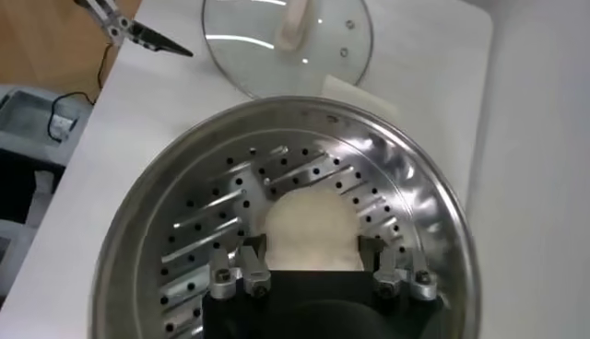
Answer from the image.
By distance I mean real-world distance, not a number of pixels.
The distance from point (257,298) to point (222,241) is 147 mm.
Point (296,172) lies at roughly 307 mm from the camera.
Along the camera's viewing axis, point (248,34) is 475 mm out.
